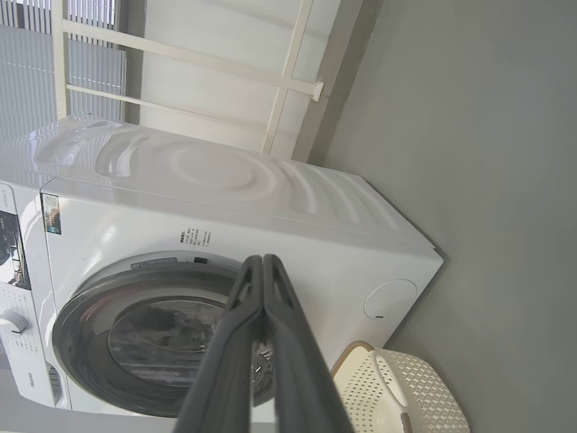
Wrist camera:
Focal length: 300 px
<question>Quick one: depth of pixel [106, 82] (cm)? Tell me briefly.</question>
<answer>From the lens, pixel [106, 82] is about 96.1 centimetres away.</answer>
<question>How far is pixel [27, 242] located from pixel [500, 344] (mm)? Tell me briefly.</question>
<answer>The straight-line distance between pixel [27, 242] and pixel [500, 344] is 691 millimetres.</answer>
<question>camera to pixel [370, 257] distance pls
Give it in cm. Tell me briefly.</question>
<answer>The camera sees pixel [370, 257] at a depth of 49.9 centimetres.</answer>
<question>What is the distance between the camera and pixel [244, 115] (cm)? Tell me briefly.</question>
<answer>The range from the camera to pixel [244, 115] is 114.3 centimetres.</answer>
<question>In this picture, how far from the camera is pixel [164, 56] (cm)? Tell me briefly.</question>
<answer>From the lens, pixel [164, 56] is about 98.4 centimetres away.</answer>
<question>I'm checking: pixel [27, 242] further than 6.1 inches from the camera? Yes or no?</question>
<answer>Yes</answer>
